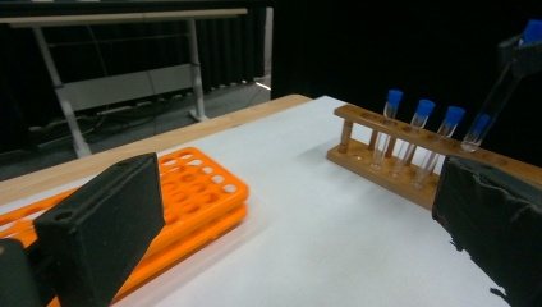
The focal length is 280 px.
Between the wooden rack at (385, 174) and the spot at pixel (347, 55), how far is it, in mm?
1020
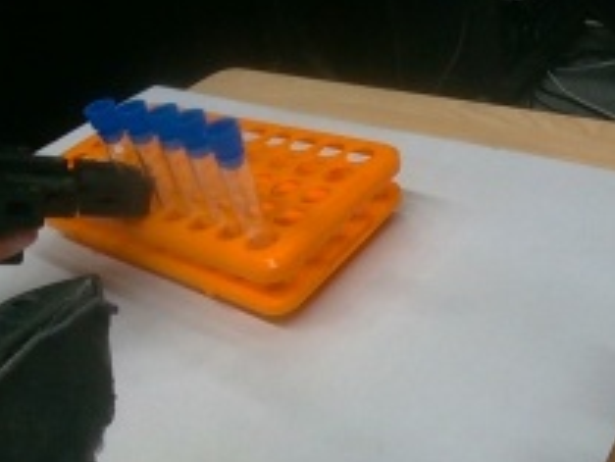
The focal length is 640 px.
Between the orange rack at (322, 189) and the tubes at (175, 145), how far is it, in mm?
85
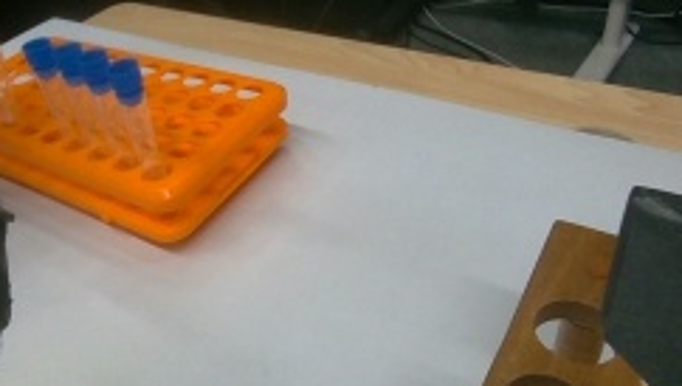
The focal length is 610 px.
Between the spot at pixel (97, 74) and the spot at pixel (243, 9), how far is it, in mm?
1583
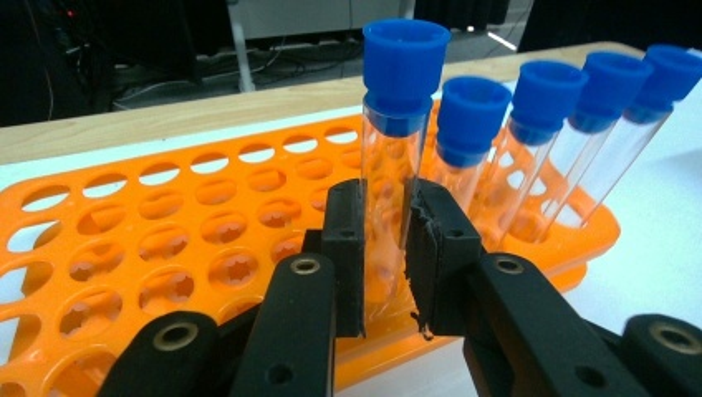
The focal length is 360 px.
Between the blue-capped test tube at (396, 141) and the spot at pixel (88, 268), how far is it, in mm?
131
